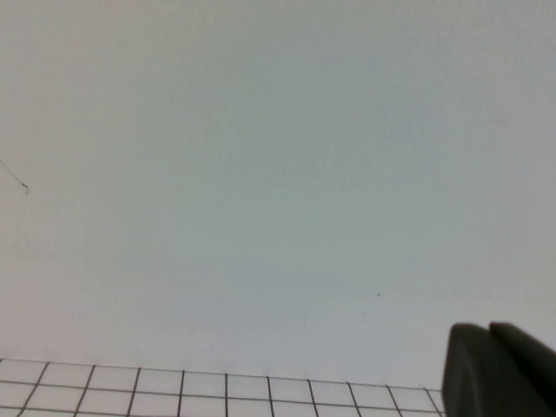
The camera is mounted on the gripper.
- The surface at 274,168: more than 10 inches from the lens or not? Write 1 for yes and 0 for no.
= 1
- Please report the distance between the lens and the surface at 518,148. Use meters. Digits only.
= 0.637
